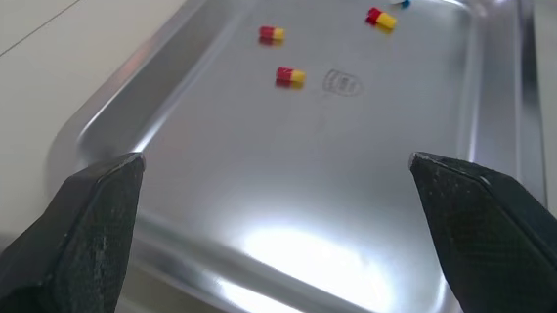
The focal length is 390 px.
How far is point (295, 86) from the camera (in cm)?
23.8
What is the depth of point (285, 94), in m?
0.233
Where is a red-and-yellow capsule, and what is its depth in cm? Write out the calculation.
Pixel: (286, 74)
Opposite edges: (276, 74), (305, 76)
Apparent span = √((305 - 276)² + (76 - 74)²) = 29 px
Actual span ≈ 1.8 cm
Distance = focal length × actual span / apparent span = 390 × 1.8 / 29 = 24.2 cm
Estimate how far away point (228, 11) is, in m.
0.283
